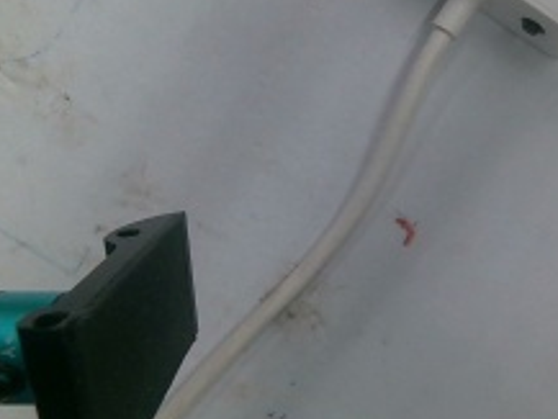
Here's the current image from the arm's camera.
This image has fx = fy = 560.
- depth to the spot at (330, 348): 21.6 centimeters
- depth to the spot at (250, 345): 22.2 centimeters
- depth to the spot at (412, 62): 20.4 centimeters
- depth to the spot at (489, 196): 20.2 centimeters
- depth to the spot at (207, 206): 22.2 centimeters
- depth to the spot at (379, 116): 20.8 centimeters
